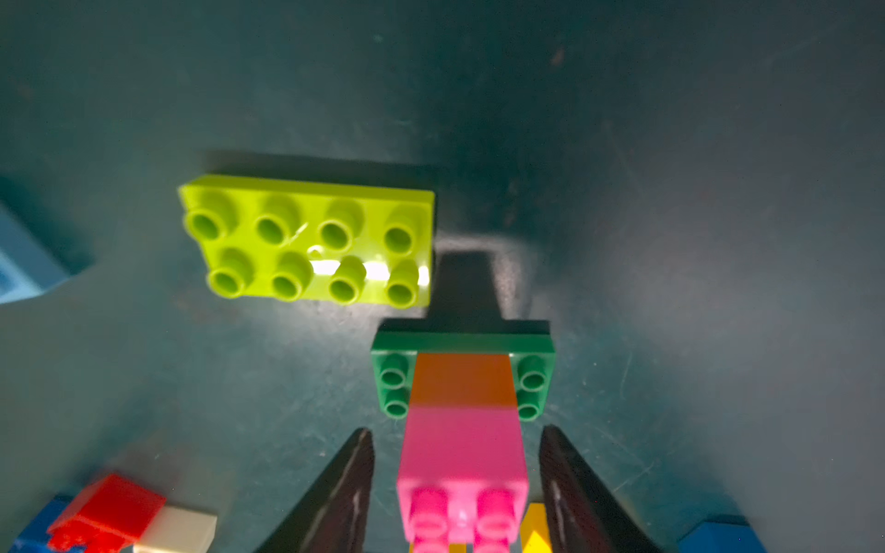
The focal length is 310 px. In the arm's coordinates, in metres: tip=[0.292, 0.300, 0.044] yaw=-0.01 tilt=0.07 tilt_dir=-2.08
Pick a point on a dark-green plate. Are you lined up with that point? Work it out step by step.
Dark-green plate: at (392, 378)
Going straight down, the gripper lands at: (450, 449)
Offset right in the picture ≈ -0.021 m
Offset up in the picture ≈ 0.006 m
Picture right, in the arm's axes = (cos(yaw), sin(yaw)) = (cos(-0.01), sin(-0.01)) = (1.000, -0.010)
Picture up, in the arm's axes = (-sin(yaw), cos(yaw)) = (0.010, 1.000)
Move = offset right · picture right + offset up · picture up = -0.021 · (1.000, -0.010) + 0.006 · (0.010, 1.000) = (-0.021, 0.006) m
New position = tip + move = (0.292, 0.300) + (-0.021, 0.006) = (0.271, 0.306) m
Length of the move = √((-0.021)² + 0.006²) = 0.022 m
Lined up (within 0.02 m)? 0.022 ≥ 0.02, so no
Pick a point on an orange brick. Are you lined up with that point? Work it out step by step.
Orange brick: at (463, 378)
Going straight down, the gripper lands at: (450, 449)
Offset right in the picture ≈ 0.004 m
Offset up in the picture ≈ 0.016 m
Picture right, in the arm's axes = (cos(yaw), sin(yaw)) = (cos(-0.01), sin(-0.01)) = (1.000, -0.010)
Picture up, in the arm's axes = (-sin(yaw), cos(yaw)) = (0.010, 1.000)
Move = offset right · picture right + offset up · picture up = 0.004 · (1.000, -0.010) + 0.016 · (0.010, 1.000) = (0.004, 0.016) m
New position = tip + move = (0.292, 0.300) + (0.004, 0.016) = (0.296, 0.316) m
Length of the move = √(0.004² + 0.016²) = 0.016 m
Lined up (within 0.02 m)? 0.016 < 0.02, so yes
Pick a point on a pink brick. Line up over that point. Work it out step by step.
Pink brick: at (462, 460)
Going straight down, the gripper lands at: (450, 449)
Offset right in the picture ≈ 0.004 m
Offset up in the picture ≈ 0.014 m (as if seen from straight overhead; perspective puts the point's pixel below the landing spot)
Picture right, in the arm's axes = (cos(yaw), sin(yaw)) = (cos(-0.01), sin(-0.01)) = (1.000, -0.010)
Picture up, in the arm's axes = (-sin(yaw), cos(yaw)) = (0.010, 1.000)
Move = offset right · picture right + offset up · picture up = 0.004 · (1.000, -0.010) + 0.014 · (0.010, 1.000) = (0.004, 0.014) m
New position = tip + move = (0.292, 0.300) + (0.004, 0.014) = (0.296, 0.314) m
Length of the move = √(0.004² + 0.014²) = 0.015 m
Lined up to begin with (within 0.02 m)? 0.015 < 0.02, so yes
